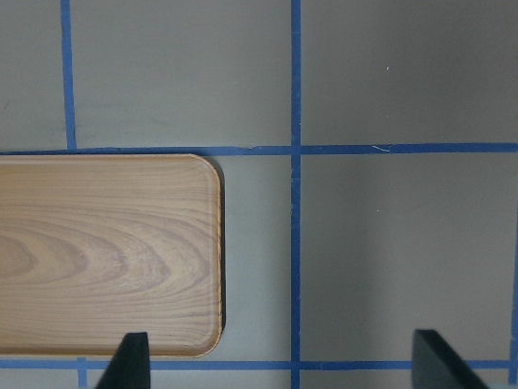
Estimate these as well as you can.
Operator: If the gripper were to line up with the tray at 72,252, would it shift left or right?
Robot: I'm going with left.
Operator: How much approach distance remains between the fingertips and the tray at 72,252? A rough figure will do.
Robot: 12 inches in the pointing direction.
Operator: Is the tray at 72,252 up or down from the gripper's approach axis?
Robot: Move the gripper down.
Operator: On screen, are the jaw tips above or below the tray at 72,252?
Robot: The jaw tips appear below the tray at 72,252 in the shot.
